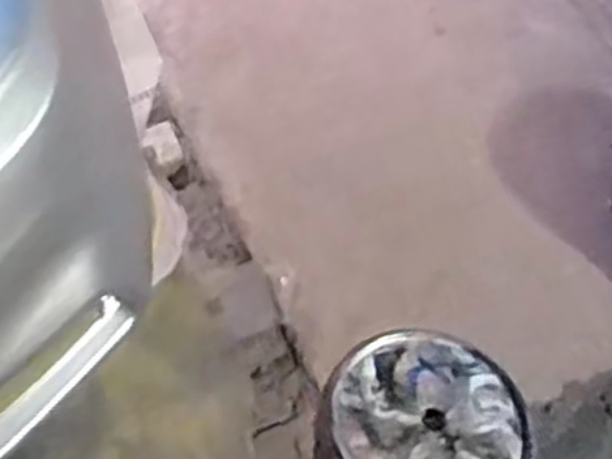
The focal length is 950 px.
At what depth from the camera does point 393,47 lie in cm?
214.4

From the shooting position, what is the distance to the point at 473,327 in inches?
69.99

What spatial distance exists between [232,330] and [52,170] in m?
0.735

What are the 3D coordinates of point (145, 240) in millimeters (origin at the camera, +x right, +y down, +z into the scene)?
(-203, 14, 1228)

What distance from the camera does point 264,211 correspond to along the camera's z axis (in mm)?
1894

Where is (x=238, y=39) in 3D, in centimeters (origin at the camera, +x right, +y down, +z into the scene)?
(-15.4, -43.9, 220.3)

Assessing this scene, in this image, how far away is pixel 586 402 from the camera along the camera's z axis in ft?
5.926

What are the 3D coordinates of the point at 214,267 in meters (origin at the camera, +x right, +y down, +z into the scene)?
(-0.172, 0.073, 1.834)

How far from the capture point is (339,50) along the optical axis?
215.5 centimetres

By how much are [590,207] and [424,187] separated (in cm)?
33.8

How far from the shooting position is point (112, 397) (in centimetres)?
160.7

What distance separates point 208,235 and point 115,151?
0.737 m

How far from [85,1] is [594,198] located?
3.908ft

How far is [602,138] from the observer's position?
196.4 centimetres

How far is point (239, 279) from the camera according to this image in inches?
71.70

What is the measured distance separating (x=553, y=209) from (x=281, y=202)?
550 mm

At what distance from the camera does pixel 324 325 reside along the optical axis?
5.784 ft
